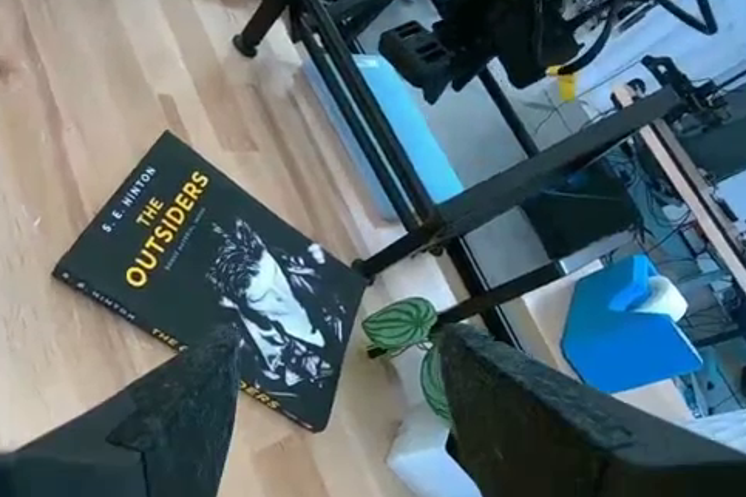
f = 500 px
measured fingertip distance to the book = 255 mm
